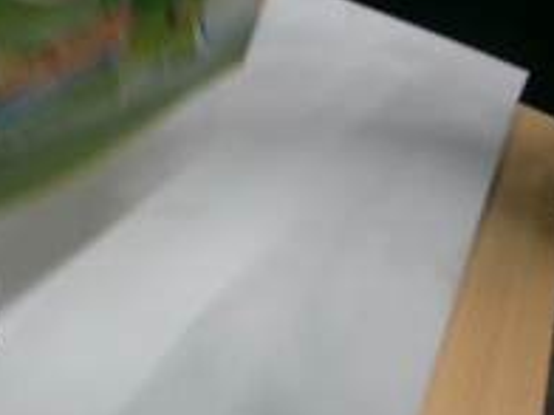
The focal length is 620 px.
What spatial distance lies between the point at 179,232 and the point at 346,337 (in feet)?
0.272

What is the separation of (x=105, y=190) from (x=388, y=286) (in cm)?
13.4

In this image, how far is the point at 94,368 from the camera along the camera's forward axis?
20.4 cm

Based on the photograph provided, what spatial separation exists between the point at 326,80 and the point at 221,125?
107mm

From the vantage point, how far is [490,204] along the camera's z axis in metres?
0.391

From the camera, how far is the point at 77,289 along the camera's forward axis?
227 millimetres

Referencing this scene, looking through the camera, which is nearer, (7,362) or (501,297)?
(7,362)

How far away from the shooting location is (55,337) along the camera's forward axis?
0.208m

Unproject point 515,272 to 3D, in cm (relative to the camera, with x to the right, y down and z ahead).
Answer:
(12.9, 3.5, 34.8)

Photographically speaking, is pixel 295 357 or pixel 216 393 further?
pixel 295 357

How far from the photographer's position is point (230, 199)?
0.294 m

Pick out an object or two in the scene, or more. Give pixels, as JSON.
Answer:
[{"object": "blurred pouch", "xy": [46, 15]}]

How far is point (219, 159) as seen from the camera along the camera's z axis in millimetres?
316

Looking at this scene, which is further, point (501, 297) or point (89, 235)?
point (501, 297)

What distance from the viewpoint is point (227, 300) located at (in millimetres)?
245

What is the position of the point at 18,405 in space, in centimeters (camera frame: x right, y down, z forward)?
(-8.1, 6.2, 18.6)

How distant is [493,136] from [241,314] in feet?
0.836

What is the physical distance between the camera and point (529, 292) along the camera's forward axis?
1.111 feet
